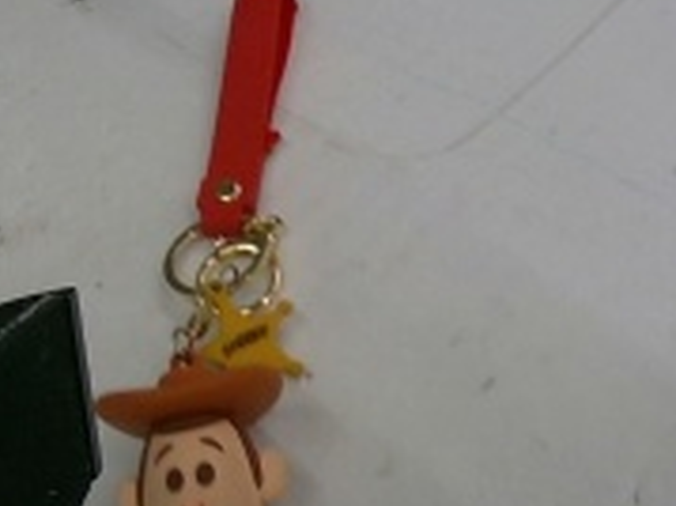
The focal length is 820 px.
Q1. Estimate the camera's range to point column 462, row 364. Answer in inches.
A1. Maybe 7.8 inches.

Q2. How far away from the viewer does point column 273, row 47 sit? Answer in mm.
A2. Close to 268 millimeters.

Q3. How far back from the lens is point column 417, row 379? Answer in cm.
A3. Close to 19.9 centimeters.

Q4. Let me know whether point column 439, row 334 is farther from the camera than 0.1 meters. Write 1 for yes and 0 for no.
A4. 1

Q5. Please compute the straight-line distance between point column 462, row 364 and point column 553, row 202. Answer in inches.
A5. The distance is about 2.3 inches.

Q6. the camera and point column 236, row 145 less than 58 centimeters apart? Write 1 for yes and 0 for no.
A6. 1

